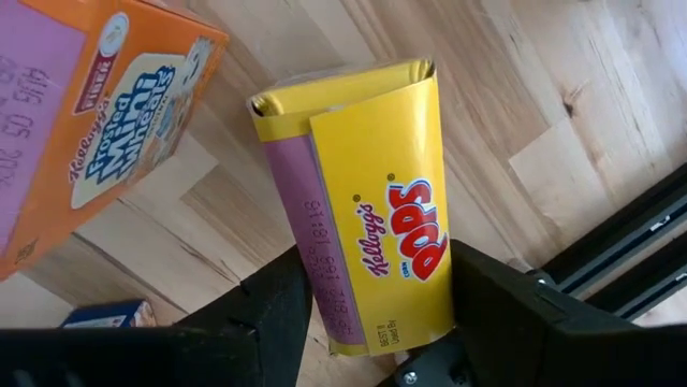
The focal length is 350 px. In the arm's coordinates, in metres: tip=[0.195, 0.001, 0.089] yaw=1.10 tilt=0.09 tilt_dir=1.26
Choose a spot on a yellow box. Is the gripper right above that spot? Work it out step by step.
Yellow box: pixel (376, 204)
Spot straight below the gripper: (384, 253)
Error right in the picture ≈ -0.006 m
Error up in the picture ≈ 0.026 m
Picture right, in the arm's axes = (cos(yaw), sin(yaw)) = (cos(1.10), sin(1.10)) = (0.454, 0.891)
Picture up, in the arm's axes = (-sin(yaw), cos(yaw)) = (-0.891, 0.454)
Move = error right × picture right + error up × picture up = -0.006 × (0.454, 0.891) + 0.026 × (-0.891, 0.454) = (-0.026, 0.006) m
Target = tip + move = (0.195, 0.001) + (-0.026, 0.006) = (0.169, 0.007) m
Distance to move = √((-0.026)² + 0.006²) = 0.027 m
Lined up (within 0.02 m)? 0.027 ≥ 0.02, so no
